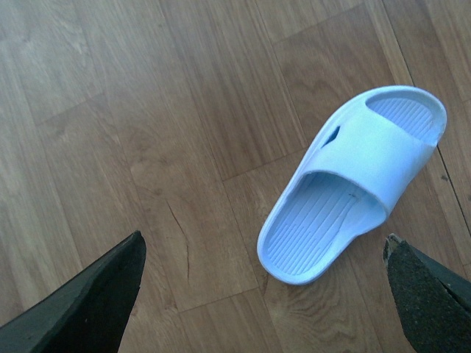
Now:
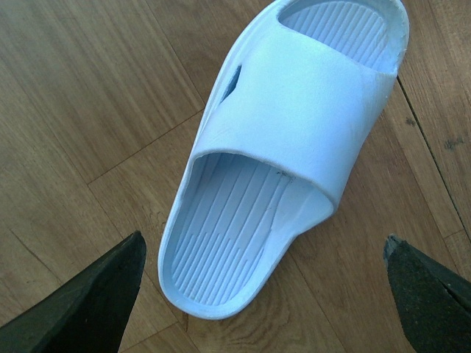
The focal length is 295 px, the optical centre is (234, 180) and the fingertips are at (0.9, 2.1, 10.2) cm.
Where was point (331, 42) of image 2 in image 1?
[395, 121]
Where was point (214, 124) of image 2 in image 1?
[321, 156]
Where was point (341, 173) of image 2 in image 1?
[393, 196]
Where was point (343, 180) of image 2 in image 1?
[393, 201]
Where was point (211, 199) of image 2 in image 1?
[303, 203]
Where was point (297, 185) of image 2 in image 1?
[361, 204]
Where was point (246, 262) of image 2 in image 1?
[319, 249]
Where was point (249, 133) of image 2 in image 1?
[343, 164]
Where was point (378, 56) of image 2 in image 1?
[425, 133]
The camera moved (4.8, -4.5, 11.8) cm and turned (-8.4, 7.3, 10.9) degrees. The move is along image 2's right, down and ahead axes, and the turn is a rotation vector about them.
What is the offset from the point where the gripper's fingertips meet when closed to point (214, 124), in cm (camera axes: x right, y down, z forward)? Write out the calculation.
In image 1: (321, 156)
Lens distortion: small
With the camera's turn undone = (321, 156) rotated by (8.4, -7.3, -10.9) degrees = (273, 100)
Disparity in x = 273 − 214 = 59 px
Pixels from centre = 273 − 234 = 39 px
Depth = (focal length × move right − pixels from centre × move ahead) ÷ disparity = (295 × 4.8 − 39 × 11.8) ÷ 59 = (1416 − 460.2) ÷ 59 = 955.8 ÷ 59 = 16.2 cm
Right of the camera = (x − centre x) × depth ÷ focal length = (214 − 234) × 16.2 ÷ 295 = -1.1 cm
Down from the camera = (y − centre y) × depth ÷ focal length = (124 − 180) × 16.2 ÷ 295 = -3.1 cm
From the fingertips = (right, down, depth) − fingertips = (-1.1, -3.1, 16.2) − (0.9, 2.1, 10.2) = (-2.0, -5.2, 6.0) cm
If I closed now, would that point be between the fingertips? no
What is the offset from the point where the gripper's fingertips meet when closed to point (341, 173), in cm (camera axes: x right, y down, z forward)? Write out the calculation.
In image 1: (393, 196)
Lens distortion: small
With the camera's turn undone = (393, 196) rotated by (8.4, -7.3, -10.9) degrees = (345, 128)
Disparity in y = 128 − 173 = -45 px
Pixels from centre = 128 − 180 = -52 px
Depth = (focal length × move down − pixels from centre × move ahead) ÷ disparity = (295 × (-4.5) − (-52) × 11.8) ÷ (-45) = (-1327.5 − (-613.6)) ÷ (-45) = -713.9 ÷ (-45) = 15.9 cm
Right of the camera = (x − centre x) × depth ÷ focal length = (341 − 234) × 15.9 ÷ 295 = 5.8 cm
Down from the camera = (y − centre y) × depth ÷ focal length = (173 − 180) × 15.9 ÷ 295 = -0.4 cm
From the fingertips = (right, down, depth) − fingertips = (5.8, -0.4, 15.9) − (0.9, 2.1, 10.2) = (4.9, -2.5, 5.7) cm
If I closed now, would that point be between the fingertips? no
